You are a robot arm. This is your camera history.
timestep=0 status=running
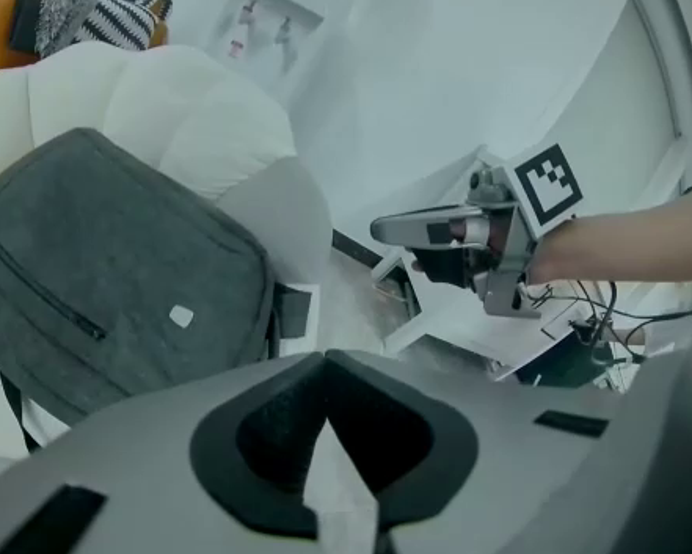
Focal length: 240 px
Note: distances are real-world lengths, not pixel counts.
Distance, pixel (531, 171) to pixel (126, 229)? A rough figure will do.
378 mm

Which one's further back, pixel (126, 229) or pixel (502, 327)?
Pixel (502, 327)

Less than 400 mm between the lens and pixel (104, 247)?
Yes

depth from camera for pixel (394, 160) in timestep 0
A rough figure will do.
861 mm

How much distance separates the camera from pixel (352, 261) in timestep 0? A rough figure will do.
1163 mm

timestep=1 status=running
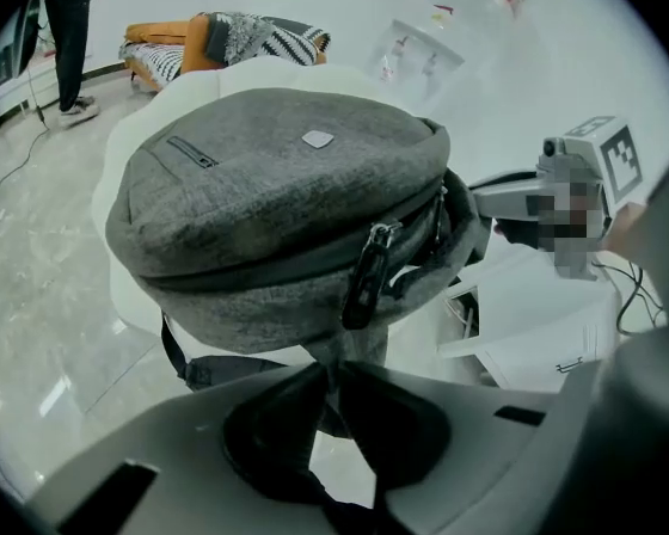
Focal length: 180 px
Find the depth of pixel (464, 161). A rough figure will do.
615 mm

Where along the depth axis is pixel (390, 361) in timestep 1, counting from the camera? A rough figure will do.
584 mm

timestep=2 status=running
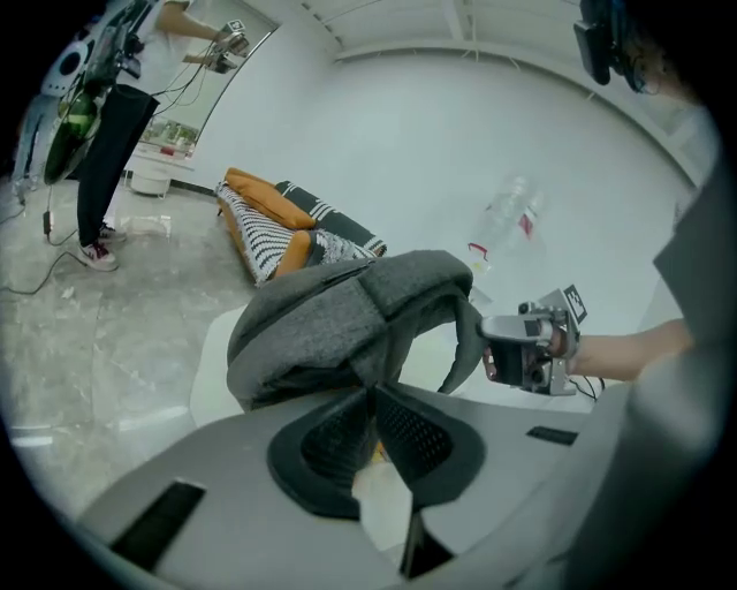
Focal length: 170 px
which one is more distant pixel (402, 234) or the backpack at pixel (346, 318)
Pixel (402, 234)

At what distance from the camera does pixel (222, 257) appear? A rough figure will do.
1021 mm

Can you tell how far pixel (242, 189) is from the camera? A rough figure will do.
1019 mm

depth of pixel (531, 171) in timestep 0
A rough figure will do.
139 mm

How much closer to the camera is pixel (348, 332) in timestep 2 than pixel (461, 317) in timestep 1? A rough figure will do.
846 mm

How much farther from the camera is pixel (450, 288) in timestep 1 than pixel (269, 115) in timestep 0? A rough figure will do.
578 mm

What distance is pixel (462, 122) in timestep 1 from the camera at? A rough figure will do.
524 mm

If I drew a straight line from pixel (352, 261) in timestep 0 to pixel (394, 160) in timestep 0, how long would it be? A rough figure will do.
516 mm

